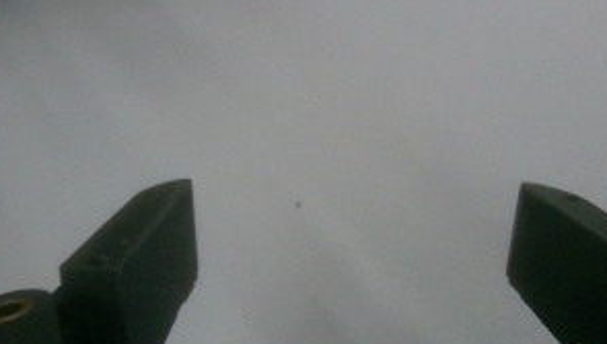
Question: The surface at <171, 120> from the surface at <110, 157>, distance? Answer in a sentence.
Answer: I get 3.5 centimeters.

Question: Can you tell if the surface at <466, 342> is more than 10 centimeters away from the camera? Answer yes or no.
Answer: yes

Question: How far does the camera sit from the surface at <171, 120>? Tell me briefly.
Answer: Approximately 22.9 centimeters.

